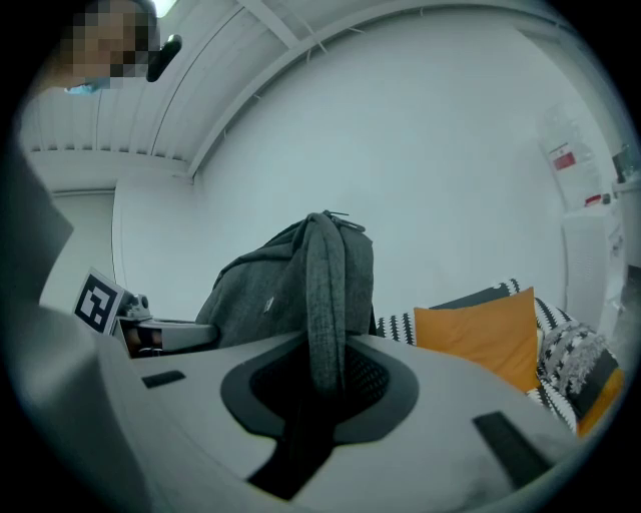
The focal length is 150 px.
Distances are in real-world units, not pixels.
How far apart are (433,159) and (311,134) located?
0.75 metres

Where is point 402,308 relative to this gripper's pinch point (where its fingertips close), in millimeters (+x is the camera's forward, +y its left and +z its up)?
(621, -434, -234)

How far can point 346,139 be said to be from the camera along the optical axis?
2.500ft

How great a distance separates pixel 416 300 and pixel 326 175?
86.1cm

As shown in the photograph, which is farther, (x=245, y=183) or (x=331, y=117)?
(x=245, y=183)

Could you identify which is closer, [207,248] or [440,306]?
[440,306]

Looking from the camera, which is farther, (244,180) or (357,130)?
(244,180)

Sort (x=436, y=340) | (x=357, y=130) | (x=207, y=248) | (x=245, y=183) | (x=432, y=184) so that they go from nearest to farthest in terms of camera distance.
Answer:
(x=436, y=340)
(x=432, y=184)
(x=357, y=130)
(x=245, y=183)
(x=207, y=248)

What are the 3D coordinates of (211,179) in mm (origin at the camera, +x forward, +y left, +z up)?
(1414, 1281, 867)

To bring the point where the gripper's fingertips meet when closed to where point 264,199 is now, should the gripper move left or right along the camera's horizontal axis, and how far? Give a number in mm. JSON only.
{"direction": "left", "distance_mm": 430}

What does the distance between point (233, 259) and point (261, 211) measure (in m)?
0.56

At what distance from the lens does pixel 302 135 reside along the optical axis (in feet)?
2.88

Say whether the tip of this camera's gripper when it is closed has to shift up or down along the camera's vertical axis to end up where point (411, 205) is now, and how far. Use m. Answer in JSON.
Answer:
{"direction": "up", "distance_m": 0.294}

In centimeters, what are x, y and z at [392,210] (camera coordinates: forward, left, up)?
(70.9, -35.4, 22.2)

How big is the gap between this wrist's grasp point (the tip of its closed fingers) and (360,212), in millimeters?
763

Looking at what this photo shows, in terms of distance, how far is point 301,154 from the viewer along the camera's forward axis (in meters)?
0.90

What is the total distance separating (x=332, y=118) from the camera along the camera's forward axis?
0.78 meters

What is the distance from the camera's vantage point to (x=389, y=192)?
0.70 meters

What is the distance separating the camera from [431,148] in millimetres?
571

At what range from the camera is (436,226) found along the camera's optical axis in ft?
2.04

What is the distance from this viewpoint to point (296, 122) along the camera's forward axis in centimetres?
88.7

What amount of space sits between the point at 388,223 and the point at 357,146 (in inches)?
18.85

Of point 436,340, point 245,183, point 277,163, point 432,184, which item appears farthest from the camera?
point 245,183

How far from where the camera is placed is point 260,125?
1037 millimetres

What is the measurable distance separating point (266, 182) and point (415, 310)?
4.151 ft

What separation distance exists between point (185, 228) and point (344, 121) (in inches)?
73.94

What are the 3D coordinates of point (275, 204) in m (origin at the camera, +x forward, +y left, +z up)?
(1.028, 0.333, 0.357)
